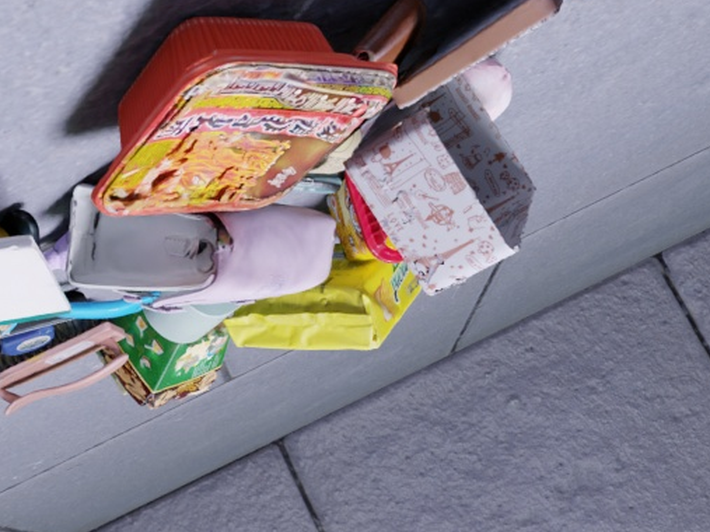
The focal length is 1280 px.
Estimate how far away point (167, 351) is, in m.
1.315
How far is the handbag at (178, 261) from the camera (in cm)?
105.0
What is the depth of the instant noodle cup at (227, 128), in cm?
87.2
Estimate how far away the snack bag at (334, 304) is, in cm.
137.0
